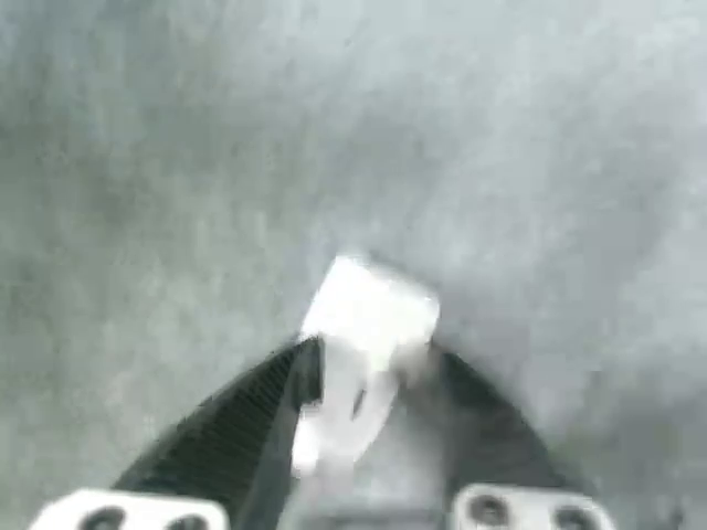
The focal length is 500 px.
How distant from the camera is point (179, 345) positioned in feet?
0.471

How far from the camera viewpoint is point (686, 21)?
14.8 centimetres

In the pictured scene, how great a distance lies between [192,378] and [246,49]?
0.307 ft

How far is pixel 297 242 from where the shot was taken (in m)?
0.144

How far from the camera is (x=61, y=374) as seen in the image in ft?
0.464

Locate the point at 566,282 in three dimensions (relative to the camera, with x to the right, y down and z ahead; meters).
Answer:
(0.066, 0.007, 0.153)

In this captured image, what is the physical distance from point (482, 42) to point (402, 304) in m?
0.077

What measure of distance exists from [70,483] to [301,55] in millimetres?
138

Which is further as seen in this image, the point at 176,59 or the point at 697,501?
the point at 697,501

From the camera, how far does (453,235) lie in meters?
0.148

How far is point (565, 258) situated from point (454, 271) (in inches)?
1.34

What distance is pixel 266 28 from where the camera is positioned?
13.7 centimetres

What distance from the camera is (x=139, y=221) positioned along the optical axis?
0.456 feet

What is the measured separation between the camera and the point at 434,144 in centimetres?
14.4

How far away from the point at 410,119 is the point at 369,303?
5.3cm

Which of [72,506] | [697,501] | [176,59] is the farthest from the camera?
[697,501]

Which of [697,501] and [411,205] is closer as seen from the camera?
[411,205]

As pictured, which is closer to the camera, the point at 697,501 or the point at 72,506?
the point at 72,506

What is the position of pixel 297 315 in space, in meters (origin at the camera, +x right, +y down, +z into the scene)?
(-0.015, 0.016, 0.146)

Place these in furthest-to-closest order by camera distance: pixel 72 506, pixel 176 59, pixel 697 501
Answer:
pixel 697 501, pixel 176 59, pixel 72 506

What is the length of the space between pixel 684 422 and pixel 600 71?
0.375 feet

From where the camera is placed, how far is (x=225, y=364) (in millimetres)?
146

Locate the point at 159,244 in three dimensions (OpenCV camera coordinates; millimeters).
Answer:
(-53, -4, 140)
